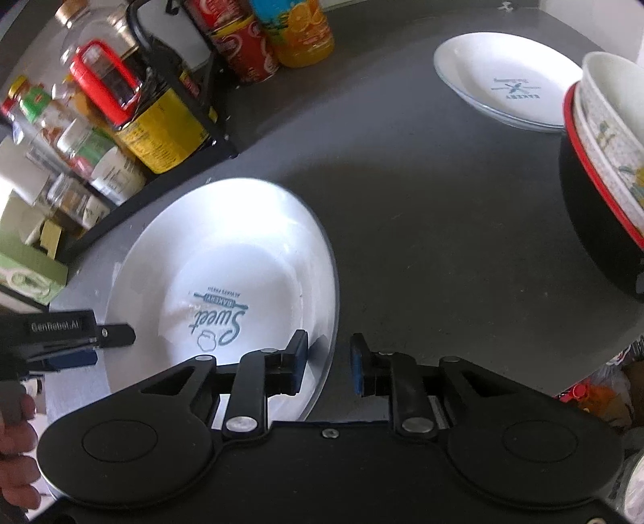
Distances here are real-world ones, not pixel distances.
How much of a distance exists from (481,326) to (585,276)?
9.4cm

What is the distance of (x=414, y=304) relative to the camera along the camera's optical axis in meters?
0.192

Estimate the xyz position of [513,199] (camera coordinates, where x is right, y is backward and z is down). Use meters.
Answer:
(0.141, -0.195, -0.052)

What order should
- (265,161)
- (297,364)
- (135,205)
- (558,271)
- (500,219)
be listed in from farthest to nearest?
(135,205) → (265,161) → (500,219) → (558,271) → (297,364)

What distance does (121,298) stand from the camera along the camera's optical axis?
0.200 m

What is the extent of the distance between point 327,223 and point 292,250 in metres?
0.055

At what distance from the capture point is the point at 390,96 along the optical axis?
270mm

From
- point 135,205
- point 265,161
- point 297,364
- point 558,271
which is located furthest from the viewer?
point 135,205

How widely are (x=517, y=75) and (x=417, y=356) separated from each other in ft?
1.032

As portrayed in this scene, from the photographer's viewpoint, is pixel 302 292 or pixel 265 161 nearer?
pixel 302 292

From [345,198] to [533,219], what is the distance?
151 millimetres

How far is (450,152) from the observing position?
0.226 meters

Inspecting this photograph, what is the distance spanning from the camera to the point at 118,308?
0.195 m

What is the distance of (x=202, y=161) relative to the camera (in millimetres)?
290

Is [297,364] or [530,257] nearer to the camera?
[297,364]

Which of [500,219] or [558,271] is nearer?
[558,271]

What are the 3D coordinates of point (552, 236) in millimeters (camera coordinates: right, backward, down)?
(165, -177, -24)

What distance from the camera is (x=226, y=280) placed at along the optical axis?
20.5 centimetres

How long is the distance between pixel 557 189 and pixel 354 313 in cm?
19.5

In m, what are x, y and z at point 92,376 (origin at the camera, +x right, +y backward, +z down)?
(-0.278, -0.250, 0.127)

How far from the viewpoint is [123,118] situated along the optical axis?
210 millimetres

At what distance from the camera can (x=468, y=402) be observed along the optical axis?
0.062 m

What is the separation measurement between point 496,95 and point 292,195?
9.38 inches
